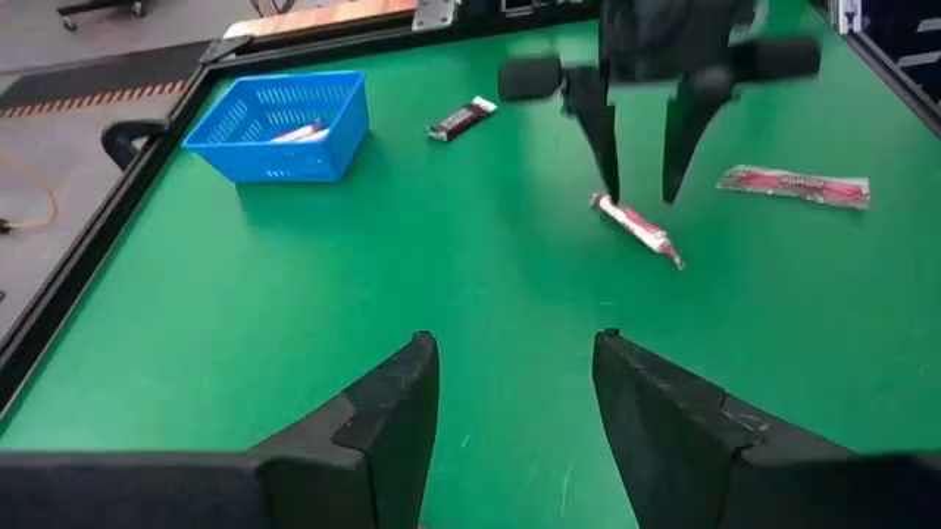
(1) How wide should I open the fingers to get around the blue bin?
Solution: about 6.3 in
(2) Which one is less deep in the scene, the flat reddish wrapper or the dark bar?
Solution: the flat reddish wrapper
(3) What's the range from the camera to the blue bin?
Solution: about 20.3 in
